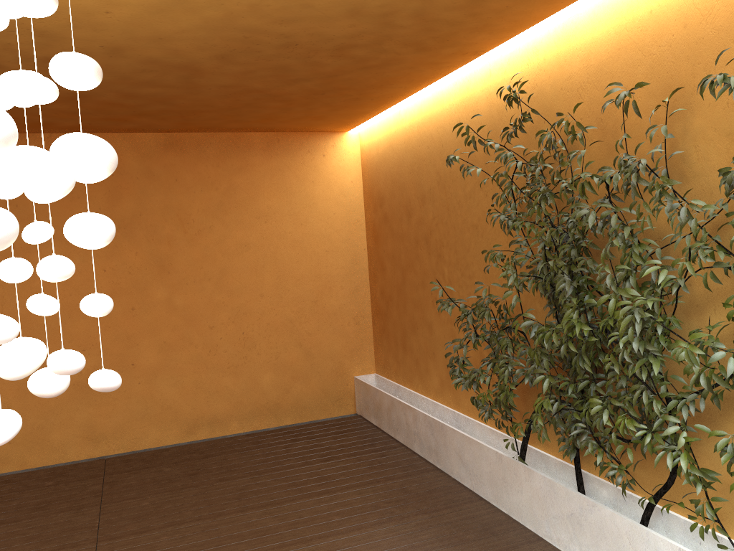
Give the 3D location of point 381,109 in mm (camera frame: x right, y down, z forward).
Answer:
(131, -1485, 5687)

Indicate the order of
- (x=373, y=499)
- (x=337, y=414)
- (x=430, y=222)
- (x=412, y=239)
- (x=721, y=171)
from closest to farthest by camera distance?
(x=721, y=171) < (x=373, y=499) < (x=430, y=222) < (x=412, y=239) < (x=337, y=414)

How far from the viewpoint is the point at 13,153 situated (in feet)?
5.36

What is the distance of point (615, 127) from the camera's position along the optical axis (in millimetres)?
3289

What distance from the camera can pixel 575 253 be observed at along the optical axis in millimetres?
3103

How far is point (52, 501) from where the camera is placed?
4889 millimetres

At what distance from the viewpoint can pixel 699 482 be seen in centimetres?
265

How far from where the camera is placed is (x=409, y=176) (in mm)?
5678

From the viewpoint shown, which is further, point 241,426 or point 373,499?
point 241,426

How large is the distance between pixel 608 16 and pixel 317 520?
3.48 meters

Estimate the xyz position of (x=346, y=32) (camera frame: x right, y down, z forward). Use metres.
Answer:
(-0.11, -1.35, 3.54)

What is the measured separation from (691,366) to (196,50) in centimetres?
305

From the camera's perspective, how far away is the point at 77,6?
2917 millimetres

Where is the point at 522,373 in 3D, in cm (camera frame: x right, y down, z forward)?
(93, 59, 383)

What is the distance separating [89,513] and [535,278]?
355cm

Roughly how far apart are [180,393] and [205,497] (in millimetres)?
1644

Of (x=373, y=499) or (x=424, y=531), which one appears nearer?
(x=424, y=531)

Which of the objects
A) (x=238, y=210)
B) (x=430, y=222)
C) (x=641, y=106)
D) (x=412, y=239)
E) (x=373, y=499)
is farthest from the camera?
(x=238, y=210)

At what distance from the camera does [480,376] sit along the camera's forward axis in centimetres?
384

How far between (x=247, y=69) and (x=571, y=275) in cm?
245

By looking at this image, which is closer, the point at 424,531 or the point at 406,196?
the point at 424,531

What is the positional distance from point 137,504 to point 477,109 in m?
3.81

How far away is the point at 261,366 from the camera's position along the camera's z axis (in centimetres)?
646
